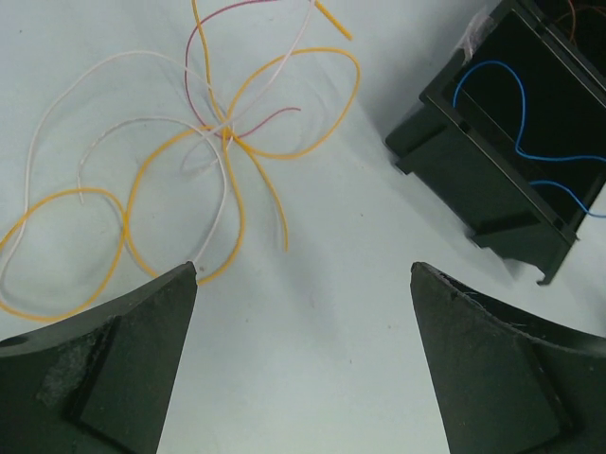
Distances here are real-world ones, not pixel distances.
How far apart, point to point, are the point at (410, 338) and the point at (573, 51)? around 244 millimeters
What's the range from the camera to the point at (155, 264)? around 244 millimeters
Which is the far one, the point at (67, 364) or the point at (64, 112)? the point at (64, 112)
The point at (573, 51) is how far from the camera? around 269 millimeters
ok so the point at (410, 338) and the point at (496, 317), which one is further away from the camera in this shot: the point at (410, 338)
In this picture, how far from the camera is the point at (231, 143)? around 272 millimeters
